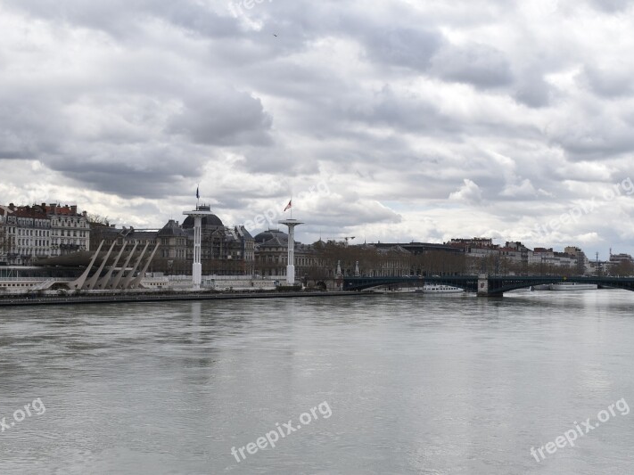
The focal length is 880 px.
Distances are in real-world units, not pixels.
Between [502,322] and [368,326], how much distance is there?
339 inches

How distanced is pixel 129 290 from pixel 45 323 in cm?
3117

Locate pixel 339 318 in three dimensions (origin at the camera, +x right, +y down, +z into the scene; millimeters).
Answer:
(1236, 4511, 49059)

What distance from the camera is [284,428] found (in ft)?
55.6

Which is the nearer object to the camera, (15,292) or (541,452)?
(541,452)

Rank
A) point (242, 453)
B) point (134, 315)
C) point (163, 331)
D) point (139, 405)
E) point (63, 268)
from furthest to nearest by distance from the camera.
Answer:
1. point (63, 268)
2. point (134, 315)
3. point (163, 331)
4. point (139, 405)
5. point (242, 453)

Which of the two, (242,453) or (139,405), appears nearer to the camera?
(242,453)

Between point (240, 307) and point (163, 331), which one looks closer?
point (163, 331)

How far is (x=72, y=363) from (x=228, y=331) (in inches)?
497

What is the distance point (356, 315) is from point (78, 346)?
2371 cm

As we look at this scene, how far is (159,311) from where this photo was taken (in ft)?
175

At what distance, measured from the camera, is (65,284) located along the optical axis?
231 feet

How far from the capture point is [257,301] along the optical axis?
70.8 meters

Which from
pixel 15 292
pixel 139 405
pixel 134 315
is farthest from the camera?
pixel 15 292

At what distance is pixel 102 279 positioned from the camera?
7315 cm

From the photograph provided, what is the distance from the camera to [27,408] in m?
18.5

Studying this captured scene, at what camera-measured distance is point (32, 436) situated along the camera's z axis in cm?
1609

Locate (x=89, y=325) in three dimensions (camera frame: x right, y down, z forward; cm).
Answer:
(-1041, 404, 4021)

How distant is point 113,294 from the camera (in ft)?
222

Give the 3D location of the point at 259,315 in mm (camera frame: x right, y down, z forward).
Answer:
(-3318, 4508, 51202)

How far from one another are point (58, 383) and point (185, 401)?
4164mm

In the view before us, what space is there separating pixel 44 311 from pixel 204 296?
2172cm

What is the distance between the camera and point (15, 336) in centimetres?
3387
